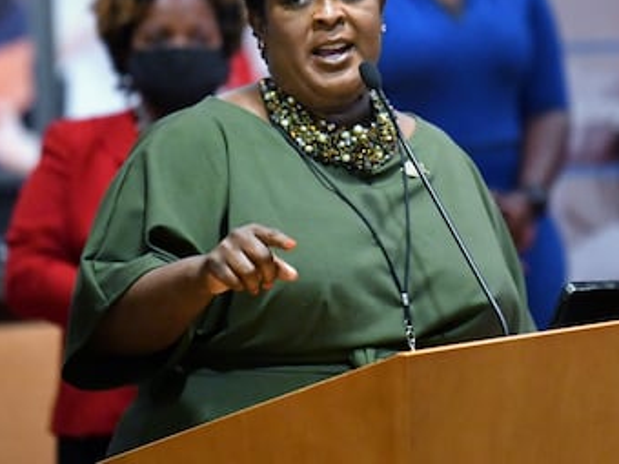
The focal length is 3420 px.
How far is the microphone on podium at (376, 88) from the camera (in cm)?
418.4
